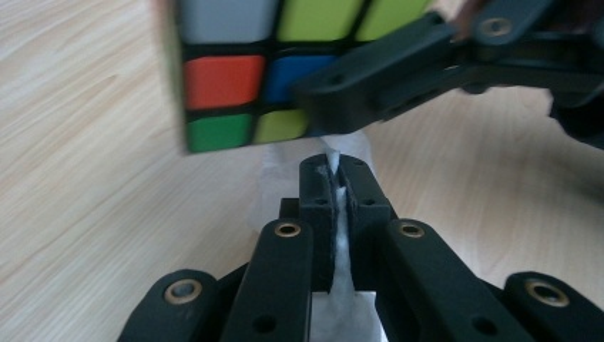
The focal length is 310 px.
<question>what is distance of the white tissue at pixel x=345, y=250 to the camera
Reply in plain English.</question>
<answer>The white tissue at pixel x=345, y=250 appears at a camera distance of 3.7 inches.</answer>
<question>From this vantage point, how far off is the spot at x=368, y=205? Reply in plain English.</question>
<answer>The spot at x=368, y=205 is at a depth of 3.4 inches.</answer>
<question>how far away is the white tissue at pixel x=345, y=250 from the spot at x=3, y=111
Reply in plain English.</question>
<answer>Taking depth into account, the spot at x=3, y=111 and the white tissue at pixel x=345, y=250 are 9.2 inches apart.</answer>
<question>how far away is the spot at x=335, y=264 from the camera in this shot
Reply in plain English.</question>
<answer>Seen from the camera, the spot at x=335, y=264 lies at a depth of 3.7 inches.</answer>
<question>How far is the spot at x=368, y=205 from the spot at x=168, y=173? Reply in plain English.</question>
<answer>Measured point to point, the spot at x=368, y=205 and the spot at x=168, y=173 are 5.8 inches apart.</answer>
<question>how far past the spot at x=285, y=225 is the spot at x=168, y=173, depth-wise
Reply in plain English.</question>
<answer>The extra depth of the spot at x=168, y=173 over the spot at x=285, y=225 is 4.3 inches.</answer>
<question>Estimate depth: the spot at x=3, y=111. Reply in plain English.</question>
<answer>The spot at x=3, y=111 is at a depth of 7.6 inches.</answer>
